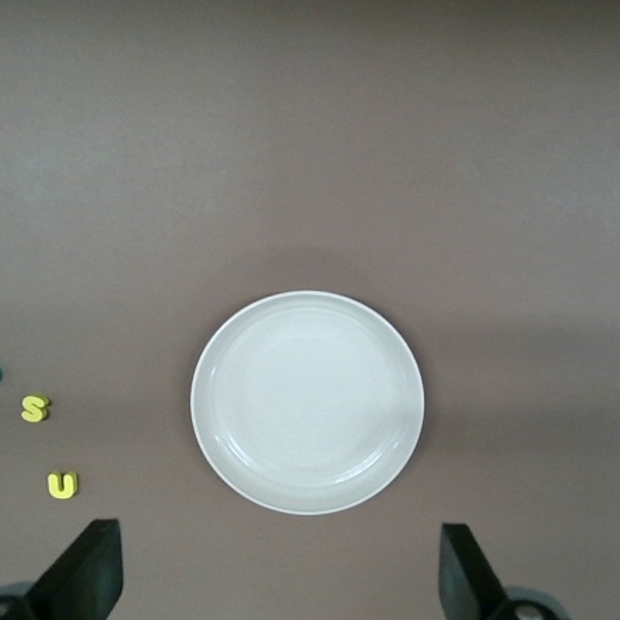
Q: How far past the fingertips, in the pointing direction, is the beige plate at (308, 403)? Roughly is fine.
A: About 32 centimeters.
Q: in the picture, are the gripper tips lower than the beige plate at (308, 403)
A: Yes.
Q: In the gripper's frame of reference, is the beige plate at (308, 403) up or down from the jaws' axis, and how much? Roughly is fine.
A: 4 centimeters down.
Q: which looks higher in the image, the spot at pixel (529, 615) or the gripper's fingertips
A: The gripper's fingertips.
